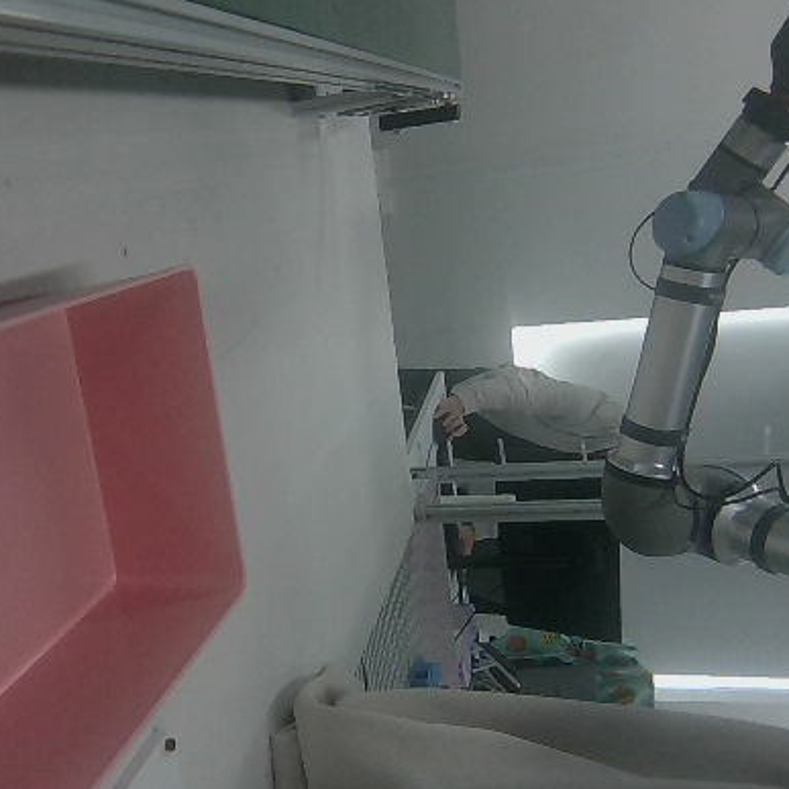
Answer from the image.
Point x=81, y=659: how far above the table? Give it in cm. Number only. 2.9
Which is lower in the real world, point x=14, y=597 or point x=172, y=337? point x=14, y=597
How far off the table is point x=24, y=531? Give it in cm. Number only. 0.0
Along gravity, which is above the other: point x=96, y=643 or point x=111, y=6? point x=111, y=6
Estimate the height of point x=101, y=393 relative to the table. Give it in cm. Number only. 1.7
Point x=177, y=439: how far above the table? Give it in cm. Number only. 6.9
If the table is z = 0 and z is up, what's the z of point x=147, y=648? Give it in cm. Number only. 6.7
